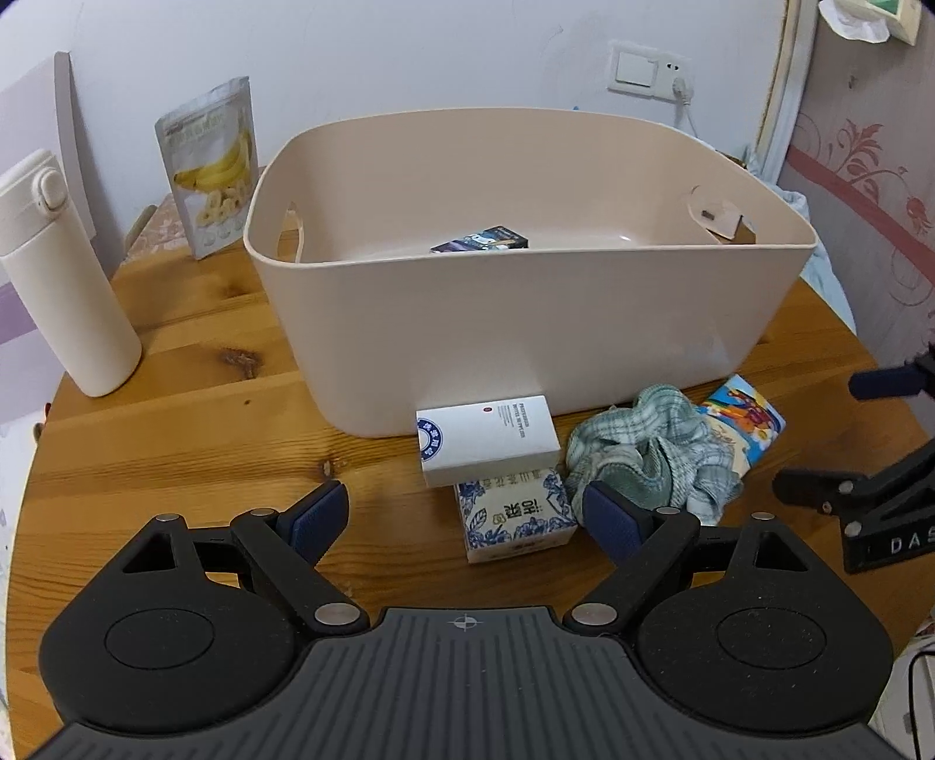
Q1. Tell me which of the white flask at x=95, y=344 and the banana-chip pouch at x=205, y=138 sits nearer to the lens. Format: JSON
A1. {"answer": "white flask"}

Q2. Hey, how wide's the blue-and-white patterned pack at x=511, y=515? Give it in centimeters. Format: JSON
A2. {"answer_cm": 4.7}

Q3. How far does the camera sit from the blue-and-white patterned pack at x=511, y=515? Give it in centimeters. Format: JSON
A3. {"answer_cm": 17.7}

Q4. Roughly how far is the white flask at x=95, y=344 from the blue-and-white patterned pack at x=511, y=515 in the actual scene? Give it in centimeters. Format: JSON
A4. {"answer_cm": 28.5}

